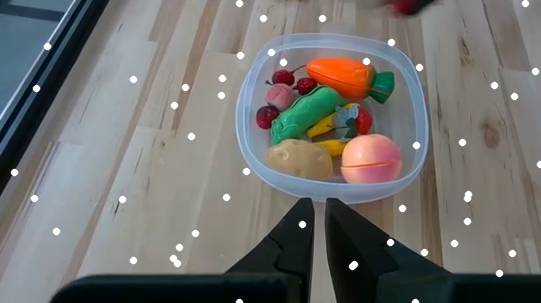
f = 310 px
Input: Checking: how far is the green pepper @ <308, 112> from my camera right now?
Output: 29.3 cm.
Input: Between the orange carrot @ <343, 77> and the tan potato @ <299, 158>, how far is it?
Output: 9.9 cm.
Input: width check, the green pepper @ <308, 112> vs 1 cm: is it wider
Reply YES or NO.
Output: YES.
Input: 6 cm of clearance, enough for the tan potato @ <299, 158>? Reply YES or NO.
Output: YES.
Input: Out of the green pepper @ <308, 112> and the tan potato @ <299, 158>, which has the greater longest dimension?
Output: The green pepper.
